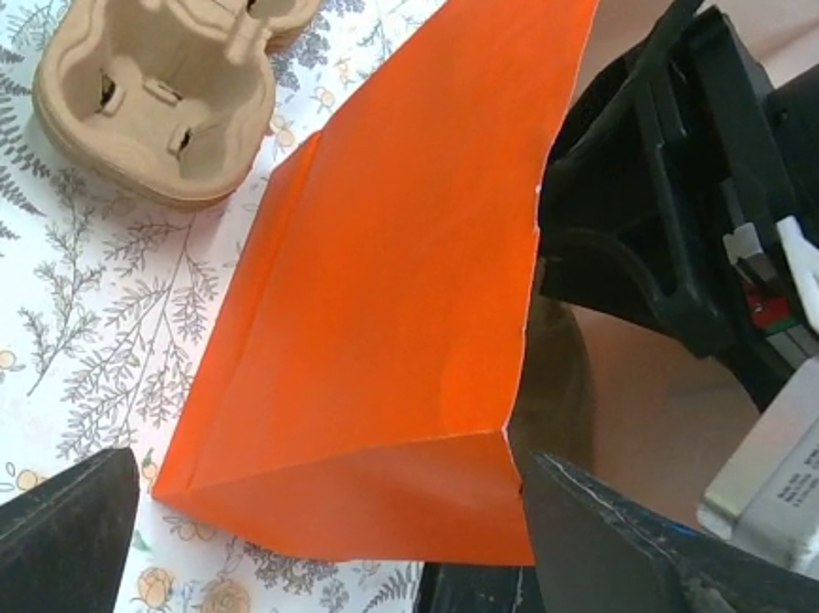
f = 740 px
- the brown pulp tray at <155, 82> left/right from fingers (metres; count right as positive): -0.10
- TCP to the brown pulp tray along tool axis (metres): 0.29
- camera depth of the orange bag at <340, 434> (metres): 0.22
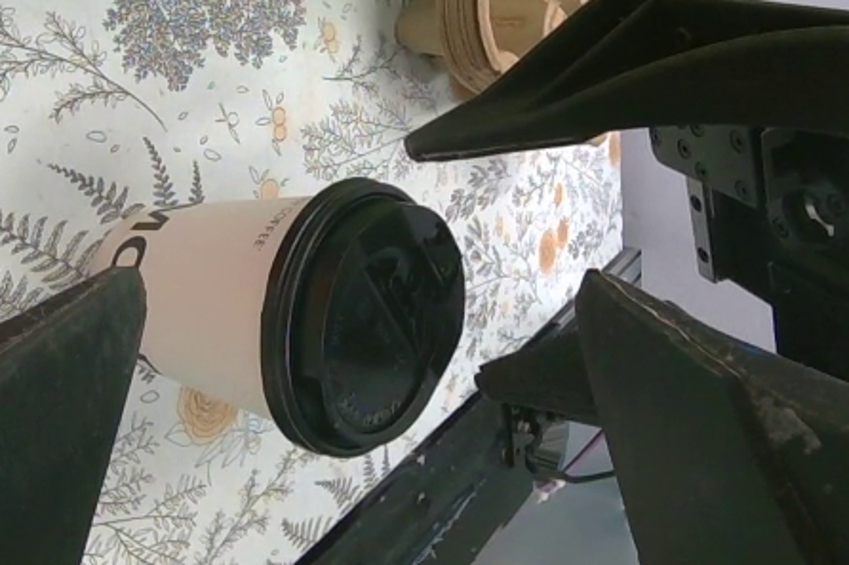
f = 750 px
- TCP to the cup at <309, 312> along tool axis (metres): 0.03
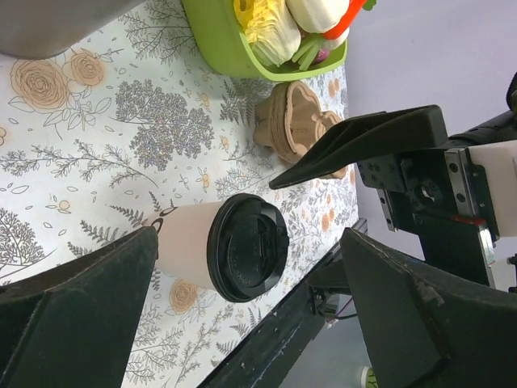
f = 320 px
- TCP to the cup at <227, 246> along tool axis (metres): 0.04
